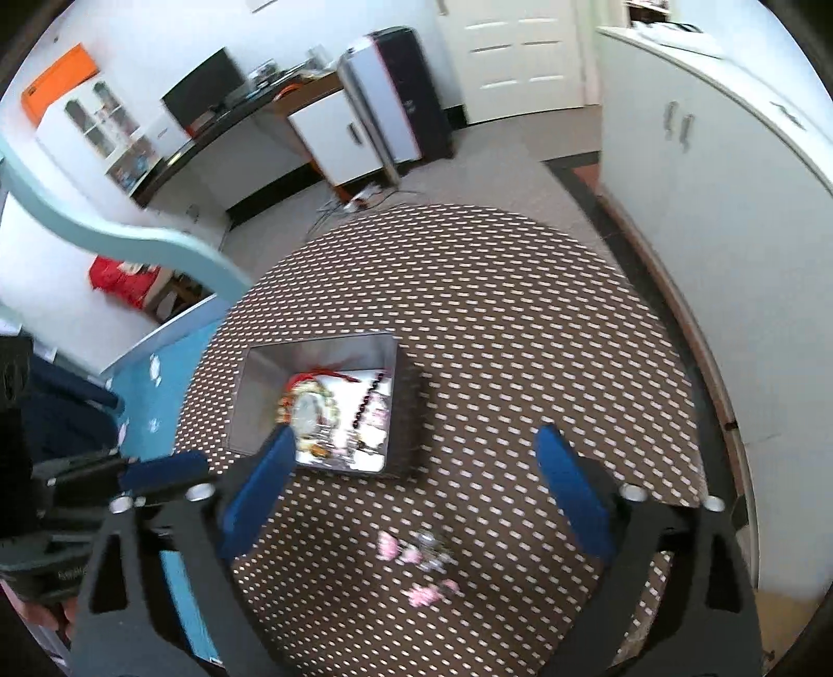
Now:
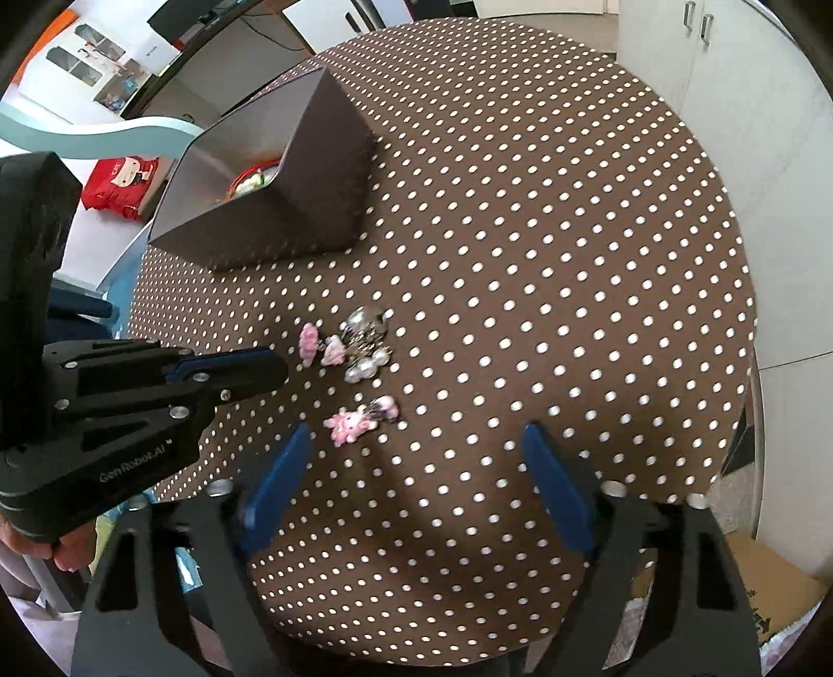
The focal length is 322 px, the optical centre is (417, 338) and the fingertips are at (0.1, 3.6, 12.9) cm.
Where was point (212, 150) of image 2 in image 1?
[273, 358]
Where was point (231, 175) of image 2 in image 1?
[288, 375]
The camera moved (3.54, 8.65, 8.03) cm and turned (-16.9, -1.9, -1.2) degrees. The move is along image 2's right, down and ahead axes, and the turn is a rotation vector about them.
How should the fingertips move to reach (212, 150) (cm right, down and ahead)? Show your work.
Match in image 1: (273, 358)
Lens distortion: too large to triangulate
Estimated depth: about 19.0 cm
Right of the camera: about -16.9 cm
Down from the camera: about -15.4 cm
From the fingertips = (right, down, depth) - fingertips = (-16.9, -15.4, 19.0) - (0.1, 3.6, 12.9) = (-17.0, -19.0, 6.1) cm
Would the fingertips close on that exact spot? no
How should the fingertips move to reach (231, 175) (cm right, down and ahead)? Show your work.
Match in image 1: (288, 375)
Lens distortion: too large to triangulate
Estimated depth: about 22.2 cm
Right of the camera: about -16.4 cm
Down from the camera: about -14.3 cm
From the fingertips = (right, down, depth) - fingertips = (-16.4, -14.3, 22.2) - (0.1, 3.6, 12.9) = (-16.5, -17.9, 9.3) cm
Would the fingertips close on that exact spot? no
